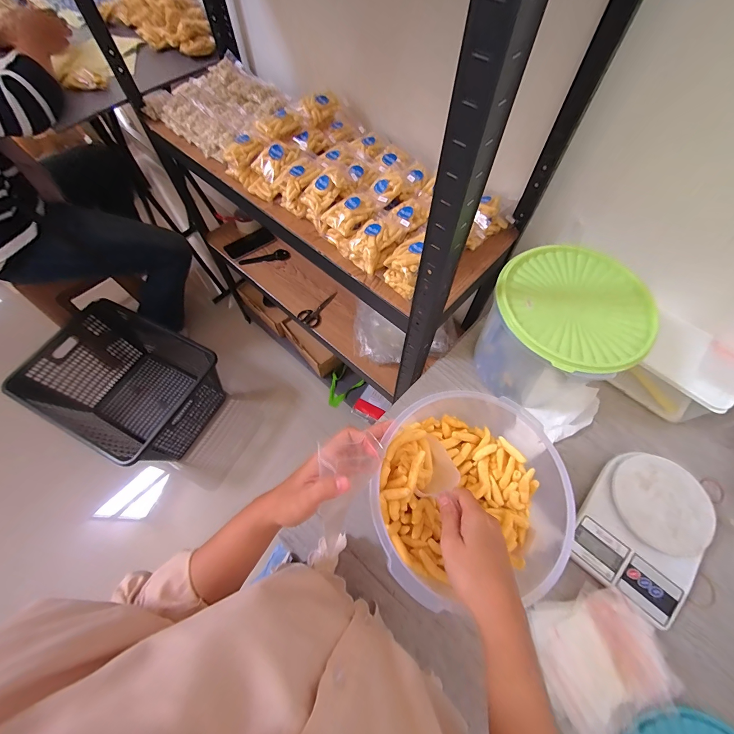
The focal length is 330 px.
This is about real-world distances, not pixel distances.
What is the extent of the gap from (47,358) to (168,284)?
1.626ft

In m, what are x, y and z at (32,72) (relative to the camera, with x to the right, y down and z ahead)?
(-0.752, -0.662, 0.745)

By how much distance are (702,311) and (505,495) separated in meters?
0.448

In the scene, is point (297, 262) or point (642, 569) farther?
point (297, 262)

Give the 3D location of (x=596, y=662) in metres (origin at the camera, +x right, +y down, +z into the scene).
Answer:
(0.283, 0.363, 0.408)

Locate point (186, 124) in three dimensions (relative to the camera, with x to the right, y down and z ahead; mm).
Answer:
(-424, -567, 776)

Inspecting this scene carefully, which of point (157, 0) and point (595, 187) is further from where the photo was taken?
point (157, 0)

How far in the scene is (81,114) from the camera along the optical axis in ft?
2.633

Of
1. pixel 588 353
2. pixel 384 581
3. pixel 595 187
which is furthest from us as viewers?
pixel 595 187

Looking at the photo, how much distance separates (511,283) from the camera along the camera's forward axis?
0.470 m

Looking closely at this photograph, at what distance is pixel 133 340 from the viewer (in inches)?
57.37

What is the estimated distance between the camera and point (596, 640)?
0.415m

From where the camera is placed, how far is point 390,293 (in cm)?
58.1

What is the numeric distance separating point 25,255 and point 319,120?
1003 millimetres

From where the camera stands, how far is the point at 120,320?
1.370m

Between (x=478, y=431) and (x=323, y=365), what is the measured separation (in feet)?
2.857

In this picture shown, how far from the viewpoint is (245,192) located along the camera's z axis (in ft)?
2.319

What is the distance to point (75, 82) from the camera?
872 millimetres

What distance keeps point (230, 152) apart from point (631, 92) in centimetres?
67.5

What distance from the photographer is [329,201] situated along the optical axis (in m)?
0.617

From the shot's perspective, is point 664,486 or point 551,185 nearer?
point 664,486

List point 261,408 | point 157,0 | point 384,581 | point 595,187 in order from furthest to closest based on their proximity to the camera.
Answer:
1. point 261,408
2. point 157,0
3. point 595,187
4. point 384,581

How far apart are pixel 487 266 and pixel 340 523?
0.504 metres
